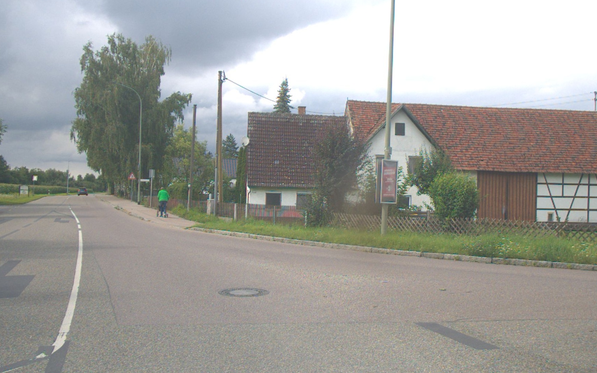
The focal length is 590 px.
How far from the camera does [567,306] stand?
8000 millimetres

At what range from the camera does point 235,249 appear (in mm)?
15486

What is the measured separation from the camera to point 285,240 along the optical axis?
704 inches

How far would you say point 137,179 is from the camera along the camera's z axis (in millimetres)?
66655

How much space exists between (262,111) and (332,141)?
1920 cm

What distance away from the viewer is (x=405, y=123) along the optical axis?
40.4 metres

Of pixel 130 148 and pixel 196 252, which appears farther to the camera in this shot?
pixel 130 148

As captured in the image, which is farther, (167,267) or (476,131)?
(476,131)

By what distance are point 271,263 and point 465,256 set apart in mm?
4870

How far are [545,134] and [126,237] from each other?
34.7 m

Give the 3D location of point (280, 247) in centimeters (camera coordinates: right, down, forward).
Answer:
(-48, 157, 1583)

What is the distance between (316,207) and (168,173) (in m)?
43.1

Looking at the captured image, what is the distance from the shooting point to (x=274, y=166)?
131 feet

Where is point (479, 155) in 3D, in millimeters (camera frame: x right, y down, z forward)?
(12598, -2073, 41170)

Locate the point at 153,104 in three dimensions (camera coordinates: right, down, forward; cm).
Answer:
(-1669, -903, 6785)

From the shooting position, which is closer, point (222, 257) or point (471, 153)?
point (222, 257)

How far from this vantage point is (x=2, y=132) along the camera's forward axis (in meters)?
33.3

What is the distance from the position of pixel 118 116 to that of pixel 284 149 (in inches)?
1237

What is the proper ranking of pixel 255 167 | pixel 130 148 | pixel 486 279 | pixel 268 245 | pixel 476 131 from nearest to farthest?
pixel 486 279 → pixel 268 245 → pixel 255 167 → pixel 476 131 → pixel 130 148

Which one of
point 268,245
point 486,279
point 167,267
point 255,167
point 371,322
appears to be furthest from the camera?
point 255,167

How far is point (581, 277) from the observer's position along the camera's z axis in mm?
11266

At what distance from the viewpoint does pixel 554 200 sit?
136 ft

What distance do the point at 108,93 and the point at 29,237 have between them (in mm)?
48743
